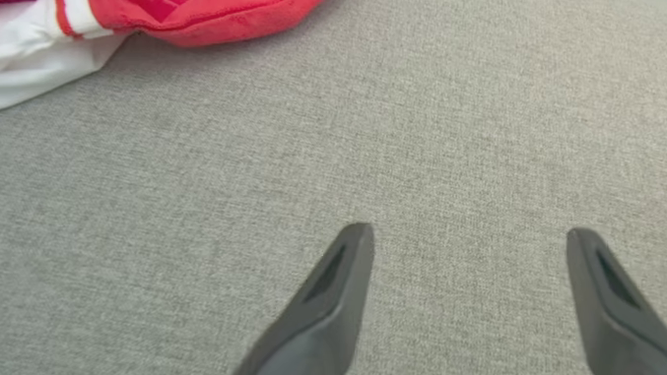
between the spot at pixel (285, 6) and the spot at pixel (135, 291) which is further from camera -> The spot at pixel (285, 6).
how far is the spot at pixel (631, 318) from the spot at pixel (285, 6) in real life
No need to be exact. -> Roughly 8 inches.
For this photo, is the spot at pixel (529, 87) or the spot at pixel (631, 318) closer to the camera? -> The spot at pixel (631, 318).
